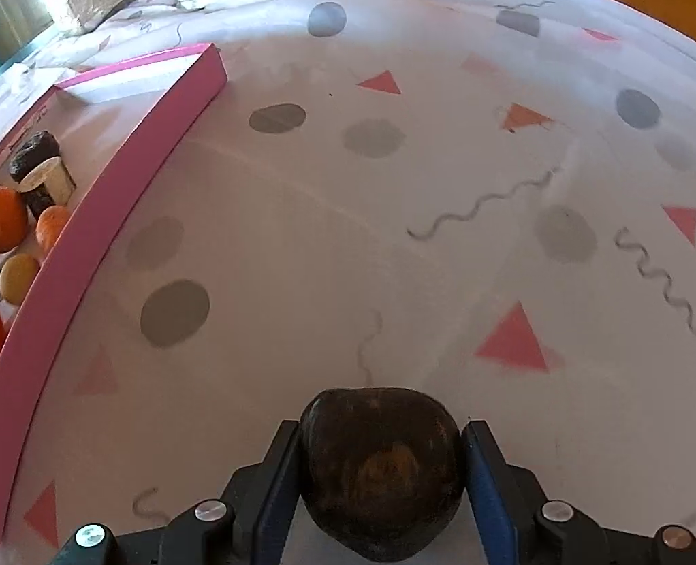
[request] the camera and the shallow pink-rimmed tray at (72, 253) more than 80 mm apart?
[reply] yes
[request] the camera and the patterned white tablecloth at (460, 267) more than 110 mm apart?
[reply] yes
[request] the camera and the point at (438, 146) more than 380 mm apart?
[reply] no
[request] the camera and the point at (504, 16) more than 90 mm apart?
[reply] yes
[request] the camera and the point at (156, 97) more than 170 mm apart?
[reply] yes
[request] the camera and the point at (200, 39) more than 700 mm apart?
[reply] no
